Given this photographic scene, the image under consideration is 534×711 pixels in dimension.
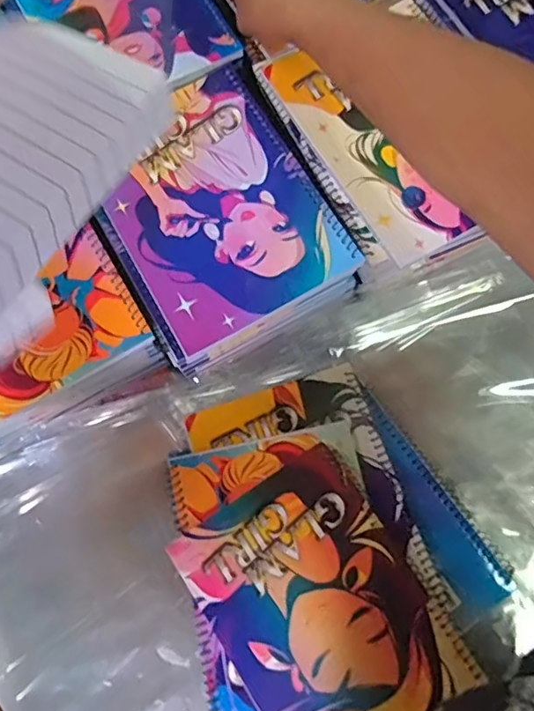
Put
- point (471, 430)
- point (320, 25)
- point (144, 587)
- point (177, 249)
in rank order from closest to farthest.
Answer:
point (320, 25), point (177, 249), point (144, 587), point (471, 430)

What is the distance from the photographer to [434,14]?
459mm

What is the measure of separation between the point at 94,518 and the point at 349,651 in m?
0.212

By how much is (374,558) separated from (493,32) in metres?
0.428

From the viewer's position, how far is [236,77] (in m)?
0.433

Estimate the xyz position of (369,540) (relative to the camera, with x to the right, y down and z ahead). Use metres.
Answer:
(0.075, 0.136, 0.432)

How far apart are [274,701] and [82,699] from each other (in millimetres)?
143

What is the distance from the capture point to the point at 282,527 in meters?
0.432

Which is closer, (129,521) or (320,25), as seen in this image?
(320,25)

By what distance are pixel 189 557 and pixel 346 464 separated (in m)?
0.139

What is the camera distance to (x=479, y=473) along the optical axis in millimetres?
481

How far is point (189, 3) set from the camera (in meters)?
0.446

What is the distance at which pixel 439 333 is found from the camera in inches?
19.59

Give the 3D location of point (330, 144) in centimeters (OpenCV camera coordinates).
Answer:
(4.9, -16.4, 42.5)

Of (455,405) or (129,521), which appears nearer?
(129,521)

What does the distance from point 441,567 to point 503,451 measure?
11.0 centimetres

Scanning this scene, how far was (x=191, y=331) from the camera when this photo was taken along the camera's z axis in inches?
15.19

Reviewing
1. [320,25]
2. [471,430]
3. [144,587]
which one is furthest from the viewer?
[471,430]

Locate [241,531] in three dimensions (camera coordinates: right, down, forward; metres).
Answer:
(-0.020, 0.131, 0.429)

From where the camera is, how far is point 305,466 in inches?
17.35

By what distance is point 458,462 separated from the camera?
484 mm

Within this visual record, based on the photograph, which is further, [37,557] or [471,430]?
[471,430]

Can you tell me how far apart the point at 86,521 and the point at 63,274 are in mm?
198
